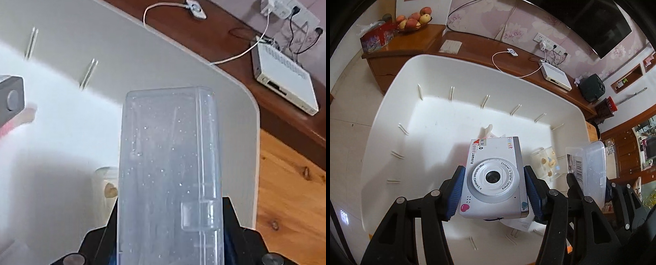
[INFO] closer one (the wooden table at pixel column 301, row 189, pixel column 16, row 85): pixel column 16, row 85
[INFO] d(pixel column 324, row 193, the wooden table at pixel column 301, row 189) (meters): 0.06
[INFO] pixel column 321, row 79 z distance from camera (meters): 1.26
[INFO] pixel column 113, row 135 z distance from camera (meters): 0.24
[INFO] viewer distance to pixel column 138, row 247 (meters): 0.08
